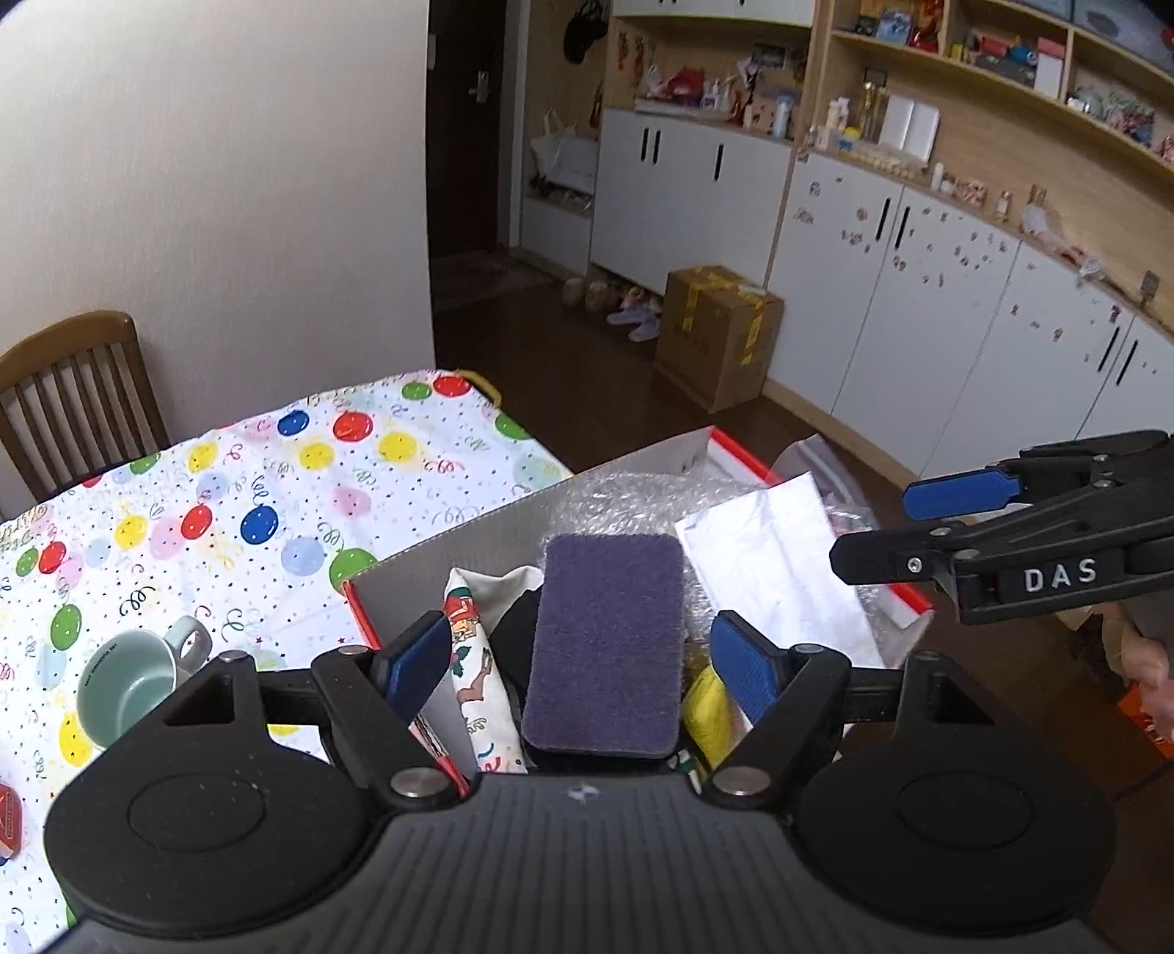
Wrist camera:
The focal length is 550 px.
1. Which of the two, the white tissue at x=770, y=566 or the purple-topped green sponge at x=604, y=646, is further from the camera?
Of the pair the white tissue at x=770, y=566 and the purple-topped green sponge at x=604, y=646, the one farther out is the white tissue.
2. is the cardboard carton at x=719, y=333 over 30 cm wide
yep
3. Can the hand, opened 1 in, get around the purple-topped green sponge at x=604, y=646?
nope
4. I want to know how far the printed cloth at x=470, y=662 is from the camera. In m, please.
The estimated depth of the printed cloth at x=470, y=662 from the camera is 0.251 m.
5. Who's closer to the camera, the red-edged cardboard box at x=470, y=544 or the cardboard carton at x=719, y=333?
Between the red-edged cardboard box at x=470, y=544 and the cardboard carton at x=719, y=333, the one more in the foreground is the red-edged cardboard box.
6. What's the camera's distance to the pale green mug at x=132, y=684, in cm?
From where the picture was taken, the pale green mug at x=132, y=684 is about 25.6 cm away.
